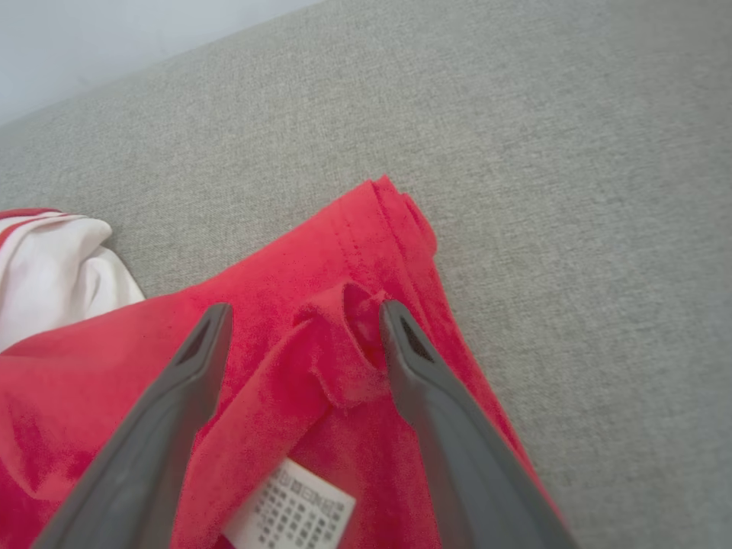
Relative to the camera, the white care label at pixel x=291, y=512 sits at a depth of 8.6 cm.
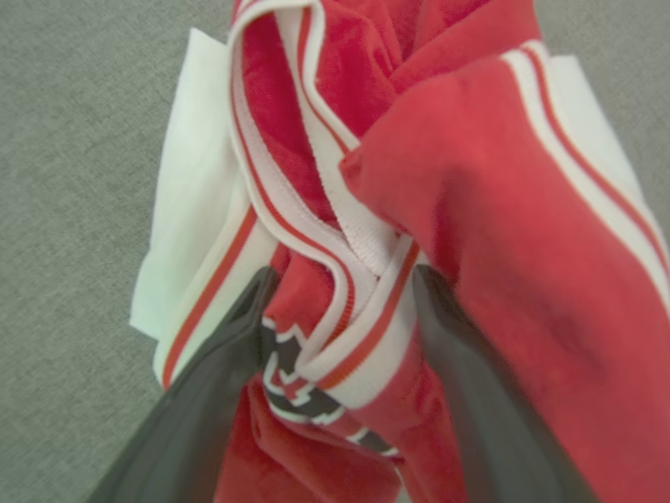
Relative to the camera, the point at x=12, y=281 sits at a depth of 11.4 cm.
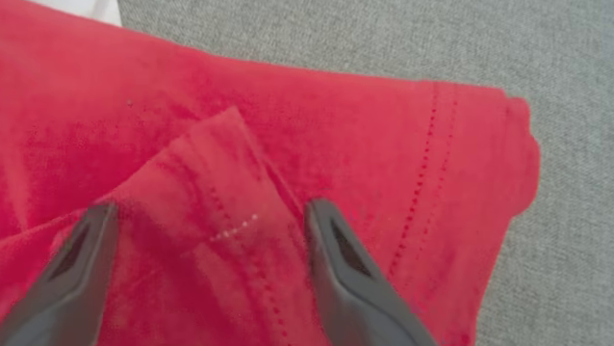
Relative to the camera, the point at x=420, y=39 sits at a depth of 17.5 cm.
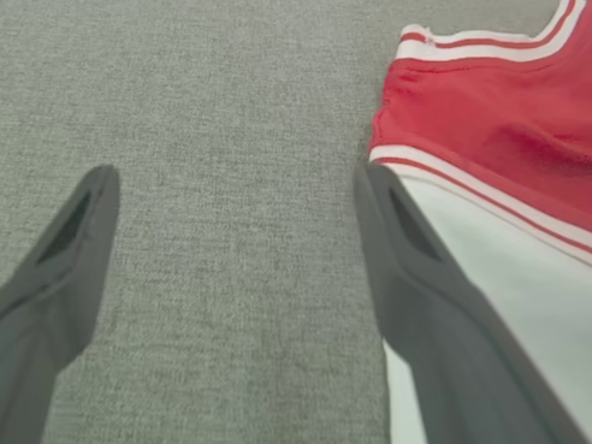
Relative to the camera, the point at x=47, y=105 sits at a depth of 22.0 cm.
